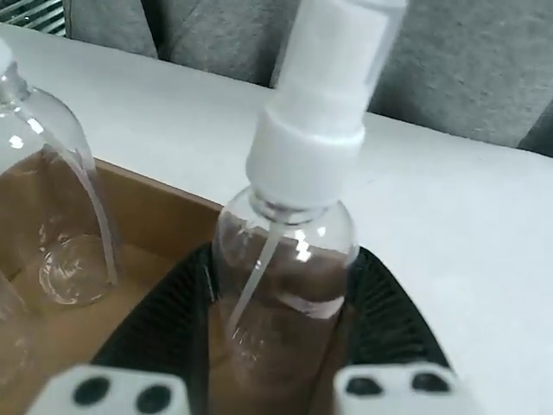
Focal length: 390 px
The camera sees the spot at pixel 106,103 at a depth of 11.8 inches.
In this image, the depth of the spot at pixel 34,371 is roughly 6.6 inches.
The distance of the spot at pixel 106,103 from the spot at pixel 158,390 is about 10.9 inches.
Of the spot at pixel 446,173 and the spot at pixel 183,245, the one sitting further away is the spot at pixel 446,173.
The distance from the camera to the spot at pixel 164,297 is 4.1 inches.
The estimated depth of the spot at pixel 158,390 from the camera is 2.9 inches.
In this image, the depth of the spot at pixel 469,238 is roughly 9.5 inches.
